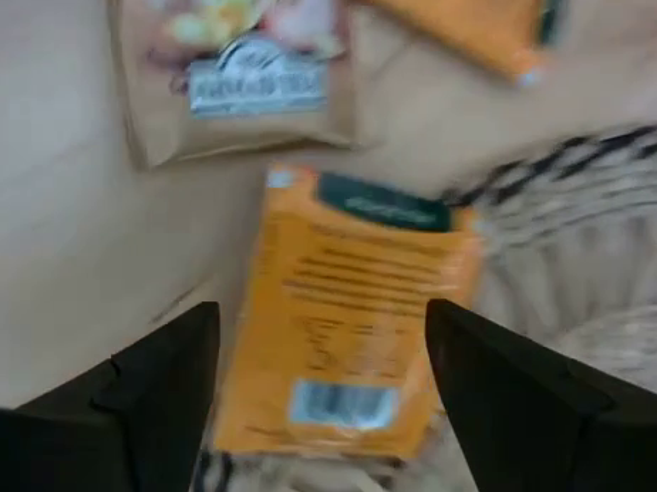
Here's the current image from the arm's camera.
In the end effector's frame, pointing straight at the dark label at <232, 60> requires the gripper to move up.
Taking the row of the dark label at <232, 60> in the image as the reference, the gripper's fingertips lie below it.
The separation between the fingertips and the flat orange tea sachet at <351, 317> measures 1.2cm.
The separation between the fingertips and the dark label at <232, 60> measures 6.7cm.
